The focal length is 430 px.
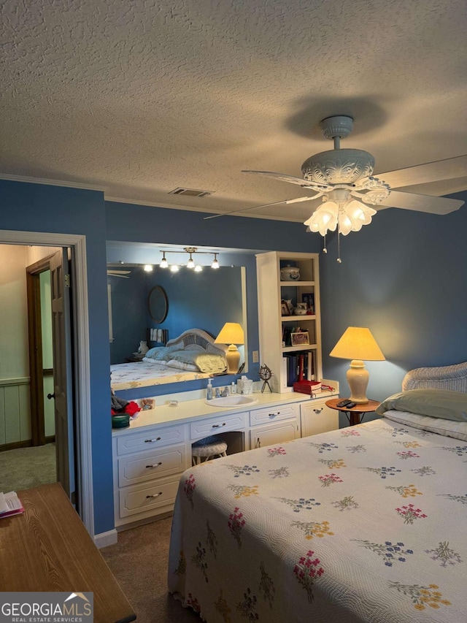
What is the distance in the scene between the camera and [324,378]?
4.43 meters

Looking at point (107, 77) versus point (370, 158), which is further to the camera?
point (370, 158)

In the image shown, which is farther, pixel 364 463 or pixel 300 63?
pixel 364 463

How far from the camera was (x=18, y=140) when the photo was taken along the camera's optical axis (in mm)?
2119

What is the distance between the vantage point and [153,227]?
135 inches

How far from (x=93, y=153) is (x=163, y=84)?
846 millimetres

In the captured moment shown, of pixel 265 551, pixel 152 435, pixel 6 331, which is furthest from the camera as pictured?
pixel 6 331

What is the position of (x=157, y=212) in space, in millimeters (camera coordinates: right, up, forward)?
(-606, 788, 3439)

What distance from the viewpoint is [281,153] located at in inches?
96.3

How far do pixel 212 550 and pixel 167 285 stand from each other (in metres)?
2.27

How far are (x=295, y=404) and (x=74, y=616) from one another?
2805 mm

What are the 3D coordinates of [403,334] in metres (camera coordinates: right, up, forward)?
(1.44, -0.20, 3.68)

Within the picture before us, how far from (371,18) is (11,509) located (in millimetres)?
2237

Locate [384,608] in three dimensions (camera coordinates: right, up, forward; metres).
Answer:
(0.45, -0.89, 1.30)

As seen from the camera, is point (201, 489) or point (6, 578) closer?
point (6, 578)

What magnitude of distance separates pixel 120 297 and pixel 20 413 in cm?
240

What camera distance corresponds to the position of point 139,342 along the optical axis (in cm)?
369

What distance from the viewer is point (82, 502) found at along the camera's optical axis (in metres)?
2.88

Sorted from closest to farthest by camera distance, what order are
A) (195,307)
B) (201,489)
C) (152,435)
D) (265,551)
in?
(265,551) < (201,489) < (152,435) < (195,307)

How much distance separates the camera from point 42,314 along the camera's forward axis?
17.1ft

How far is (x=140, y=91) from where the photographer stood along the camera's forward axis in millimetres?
1686

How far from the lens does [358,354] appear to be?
363 cm

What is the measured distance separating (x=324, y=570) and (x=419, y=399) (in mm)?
1904
